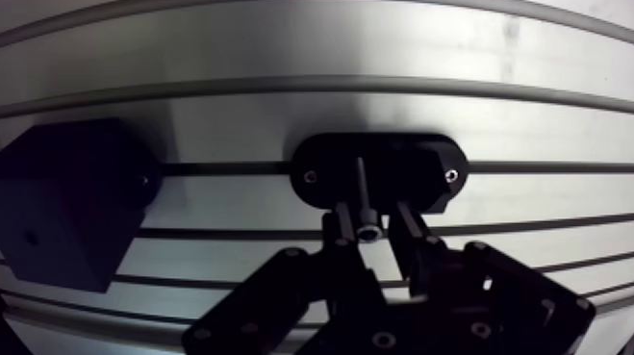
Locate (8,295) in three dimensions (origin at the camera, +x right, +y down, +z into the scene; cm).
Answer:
(-34.3, 13.2, 28.8)

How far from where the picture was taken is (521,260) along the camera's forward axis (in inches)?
10.13

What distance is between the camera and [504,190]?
0.736 feet

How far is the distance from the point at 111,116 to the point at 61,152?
0.04 meters

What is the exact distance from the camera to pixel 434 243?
5.30 inches

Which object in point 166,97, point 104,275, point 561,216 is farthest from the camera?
point 561,216

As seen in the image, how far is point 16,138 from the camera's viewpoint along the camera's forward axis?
176 millimetres

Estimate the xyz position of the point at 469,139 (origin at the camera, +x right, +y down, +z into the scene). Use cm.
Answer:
(9.0, -2.2, 20.4)

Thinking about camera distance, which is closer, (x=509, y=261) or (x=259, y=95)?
(x=509, y=261)

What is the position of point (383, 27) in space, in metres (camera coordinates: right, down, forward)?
(0.034, -0.075, 0.173)

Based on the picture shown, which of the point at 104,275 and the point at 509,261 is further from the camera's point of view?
the point at 104,275

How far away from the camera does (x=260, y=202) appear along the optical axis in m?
0.23

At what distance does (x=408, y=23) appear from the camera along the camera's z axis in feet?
0.56

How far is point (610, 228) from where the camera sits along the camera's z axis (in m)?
0.25

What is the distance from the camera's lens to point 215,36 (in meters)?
0.17

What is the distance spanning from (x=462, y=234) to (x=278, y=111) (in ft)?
0.49

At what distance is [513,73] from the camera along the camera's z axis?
0.602 feet

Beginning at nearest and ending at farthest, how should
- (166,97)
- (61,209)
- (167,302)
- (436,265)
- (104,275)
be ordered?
(436,265) → (61,209) → (104,275) → (166,97) → (167,302)

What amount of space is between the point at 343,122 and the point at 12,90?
8.59 inches

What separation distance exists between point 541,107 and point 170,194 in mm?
238

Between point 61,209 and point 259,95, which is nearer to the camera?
point 61,209

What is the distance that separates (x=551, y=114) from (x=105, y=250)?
27.4cm

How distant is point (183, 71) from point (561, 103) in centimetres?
22.7
